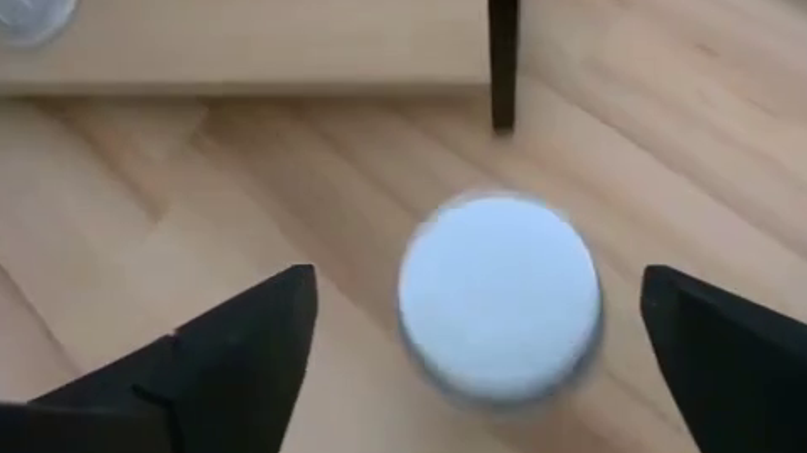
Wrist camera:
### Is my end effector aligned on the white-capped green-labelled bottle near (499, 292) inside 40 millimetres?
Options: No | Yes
Yes

